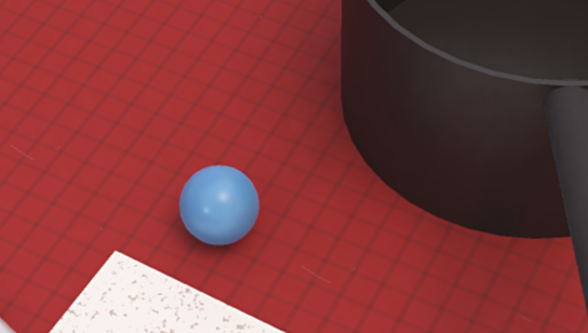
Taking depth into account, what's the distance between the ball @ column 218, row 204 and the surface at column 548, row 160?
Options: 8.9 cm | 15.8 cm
15.8 cm
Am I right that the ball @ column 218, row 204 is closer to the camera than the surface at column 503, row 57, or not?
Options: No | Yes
Yes
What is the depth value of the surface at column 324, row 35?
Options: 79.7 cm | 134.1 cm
79.7 cm
